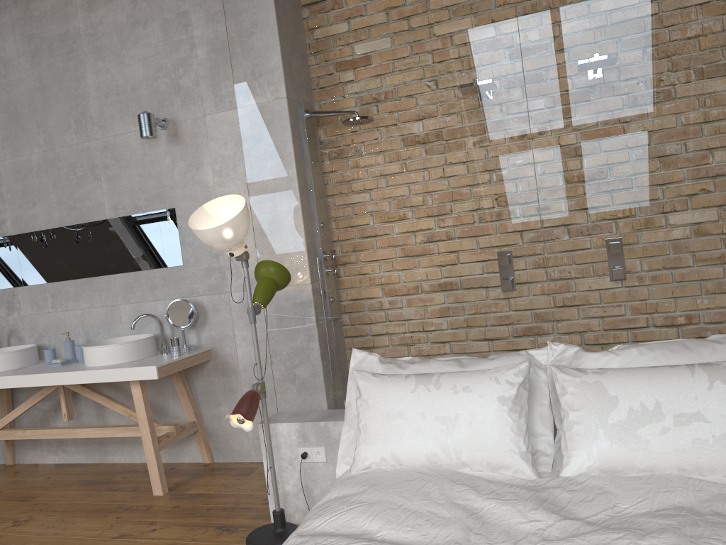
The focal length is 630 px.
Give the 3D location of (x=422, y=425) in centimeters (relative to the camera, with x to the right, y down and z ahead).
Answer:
(22, 57, 235)

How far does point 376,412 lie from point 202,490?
172 cm

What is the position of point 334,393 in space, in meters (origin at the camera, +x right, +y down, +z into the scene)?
(-0.14, 0.60, 3.13)

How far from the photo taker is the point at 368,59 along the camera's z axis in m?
2.95

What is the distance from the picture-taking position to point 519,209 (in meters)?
2.78

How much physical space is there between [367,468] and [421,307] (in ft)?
2.74

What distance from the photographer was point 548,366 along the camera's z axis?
8.39 feet

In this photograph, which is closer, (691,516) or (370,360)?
(691,516)

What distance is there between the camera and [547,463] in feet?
7.77

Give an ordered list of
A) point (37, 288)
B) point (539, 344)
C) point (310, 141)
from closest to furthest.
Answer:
point (539, 344), point (310, 141), point (37, 288)

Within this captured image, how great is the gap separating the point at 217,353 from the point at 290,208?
139 centimetres

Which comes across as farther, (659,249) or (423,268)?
(423,268)

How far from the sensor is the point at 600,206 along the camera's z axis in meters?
2.67

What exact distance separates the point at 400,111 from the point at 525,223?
77cm

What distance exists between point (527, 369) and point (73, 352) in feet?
10.5

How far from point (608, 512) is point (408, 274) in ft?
4.53

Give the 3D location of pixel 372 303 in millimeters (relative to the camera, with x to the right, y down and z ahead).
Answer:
(46, 149, 3033)

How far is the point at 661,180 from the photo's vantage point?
8.47 ft

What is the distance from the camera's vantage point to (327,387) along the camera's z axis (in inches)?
124

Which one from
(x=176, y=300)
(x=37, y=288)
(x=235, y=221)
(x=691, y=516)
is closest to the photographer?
(x=691, y=516)

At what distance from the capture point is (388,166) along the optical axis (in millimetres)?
2954

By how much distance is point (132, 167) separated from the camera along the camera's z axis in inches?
165
